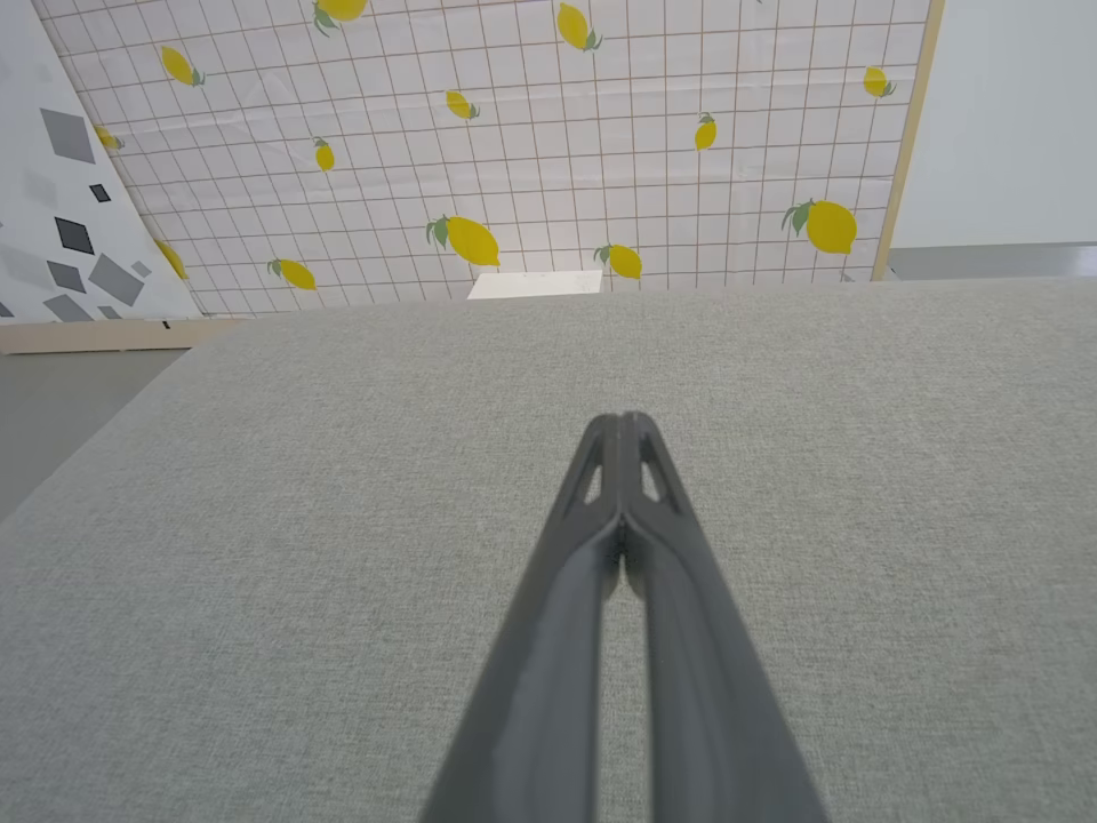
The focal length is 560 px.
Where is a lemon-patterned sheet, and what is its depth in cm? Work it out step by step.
Location: (375, 150)
Opposite edges: (113, 157), (897, 157)
Span in pixels = 897 - 113 = 784 px
Physical span ~ 126.9 cm
Depth = focal length * physical span / span in pixels = 560 * 126.9 / 784 = 90.6 cm
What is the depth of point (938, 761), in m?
0.176
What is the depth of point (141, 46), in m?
0.795
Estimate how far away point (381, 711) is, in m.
0.204
